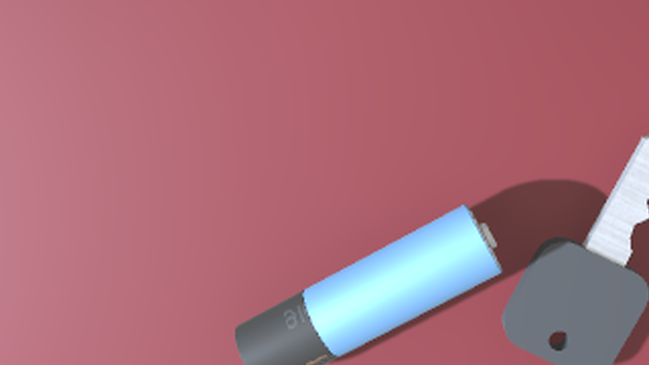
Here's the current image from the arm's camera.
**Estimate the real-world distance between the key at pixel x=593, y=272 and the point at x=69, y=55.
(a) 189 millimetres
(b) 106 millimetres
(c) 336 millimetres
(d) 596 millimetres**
(b)

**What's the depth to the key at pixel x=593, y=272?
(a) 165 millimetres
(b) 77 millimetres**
(a)

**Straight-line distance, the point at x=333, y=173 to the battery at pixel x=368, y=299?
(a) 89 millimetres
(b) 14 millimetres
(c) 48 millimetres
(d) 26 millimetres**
(d)

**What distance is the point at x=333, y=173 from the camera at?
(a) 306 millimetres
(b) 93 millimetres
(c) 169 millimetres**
(c)

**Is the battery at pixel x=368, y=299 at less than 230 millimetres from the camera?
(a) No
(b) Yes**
(b)

